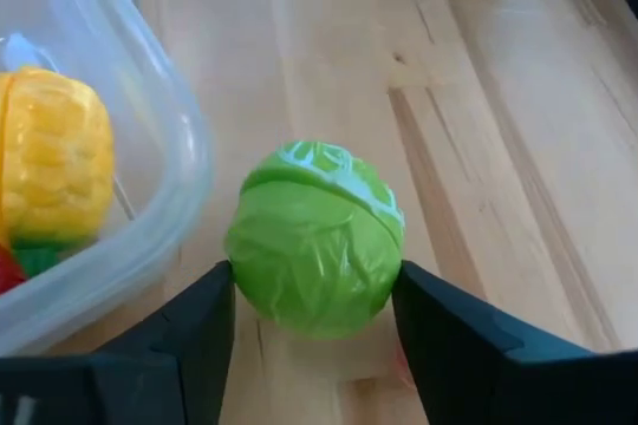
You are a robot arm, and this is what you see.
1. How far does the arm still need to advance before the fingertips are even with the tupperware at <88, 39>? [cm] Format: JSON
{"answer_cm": 8.7}
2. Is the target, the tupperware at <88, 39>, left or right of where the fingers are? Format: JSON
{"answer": "left"}
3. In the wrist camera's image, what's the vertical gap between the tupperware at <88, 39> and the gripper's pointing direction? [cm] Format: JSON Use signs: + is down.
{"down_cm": -6.9}
